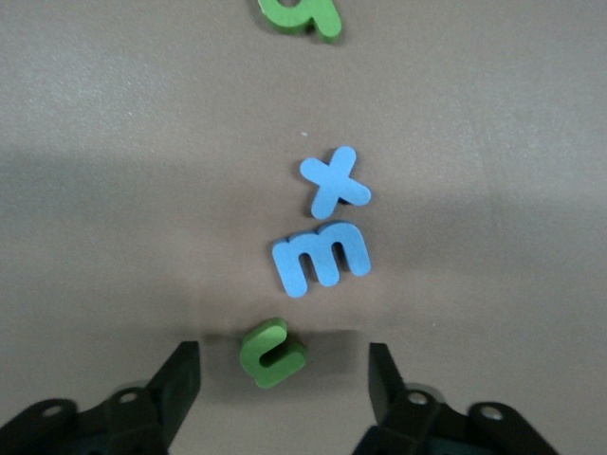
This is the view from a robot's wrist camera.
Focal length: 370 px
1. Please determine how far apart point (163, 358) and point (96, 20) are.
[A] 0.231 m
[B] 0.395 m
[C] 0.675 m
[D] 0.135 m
[D]
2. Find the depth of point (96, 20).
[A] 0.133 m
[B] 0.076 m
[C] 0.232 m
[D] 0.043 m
[A]
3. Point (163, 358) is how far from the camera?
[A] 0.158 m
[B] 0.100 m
[A]
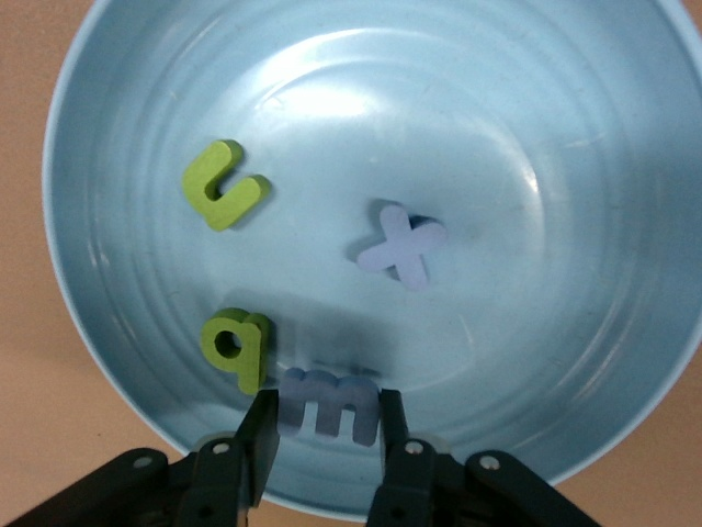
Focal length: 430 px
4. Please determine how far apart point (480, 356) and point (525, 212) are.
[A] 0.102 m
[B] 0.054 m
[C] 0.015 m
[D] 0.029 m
[B]
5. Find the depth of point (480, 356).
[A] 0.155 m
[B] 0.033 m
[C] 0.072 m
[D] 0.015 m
[A]
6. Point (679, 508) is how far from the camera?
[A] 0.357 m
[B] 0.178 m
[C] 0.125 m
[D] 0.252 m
[B]
